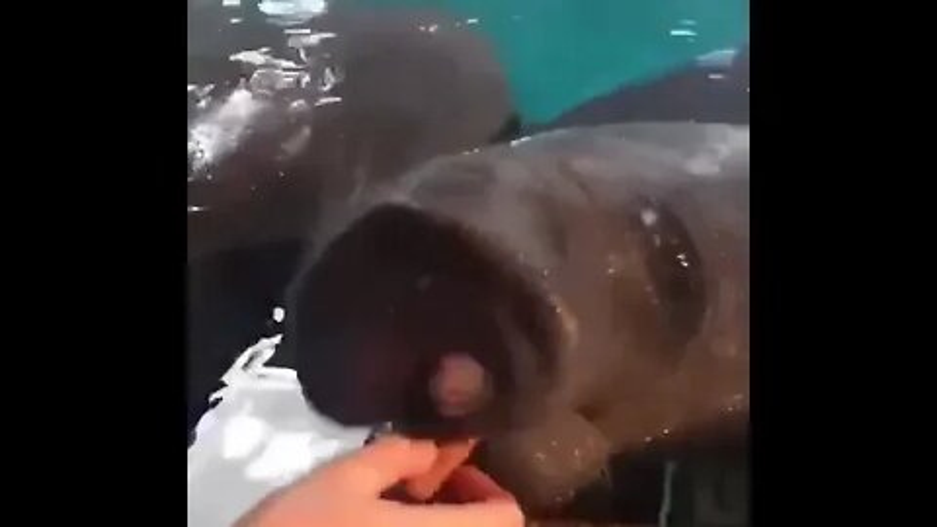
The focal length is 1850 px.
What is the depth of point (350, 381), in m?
1.20
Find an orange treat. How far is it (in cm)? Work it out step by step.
Pixel: (440, 469)
Edges: (412, 496), (477, 440)
Size in the image = sqrt((477 - 412)**2 + (496 - 440)**2) = 86 px
Actual size ~ 5.5 cm
Distance from the camera = focal length * actual size / size in the image = 1850 * 5.5 / 86 = 118.3 cm
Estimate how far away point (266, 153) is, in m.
1.21
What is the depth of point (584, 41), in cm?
120.3
